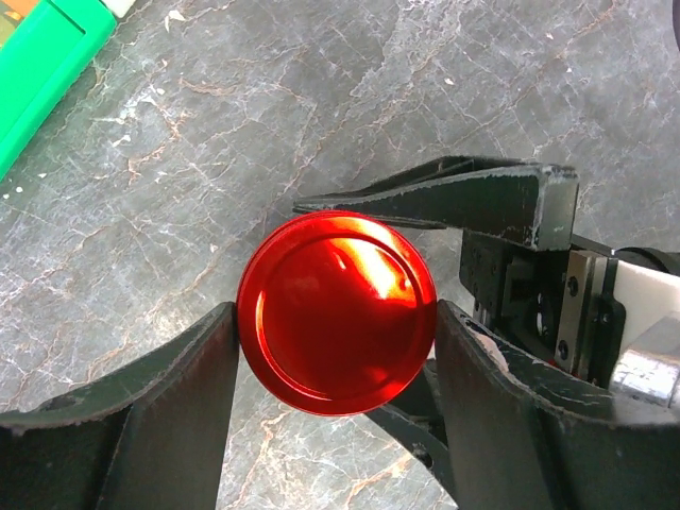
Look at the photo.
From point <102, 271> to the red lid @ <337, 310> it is 0.168 m.
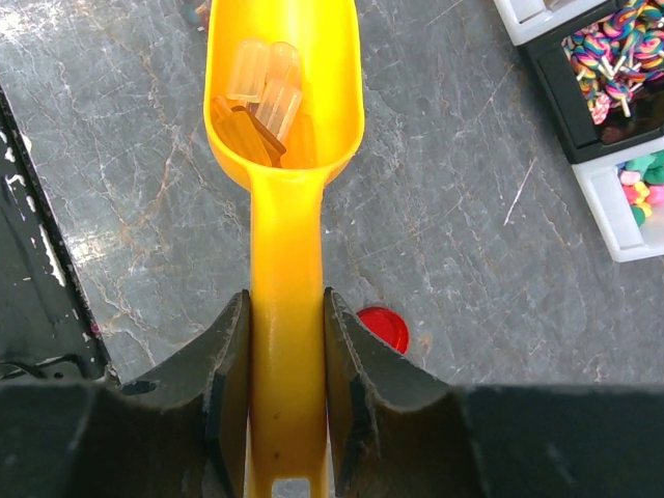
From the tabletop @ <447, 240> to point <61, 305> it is 0.325 m.
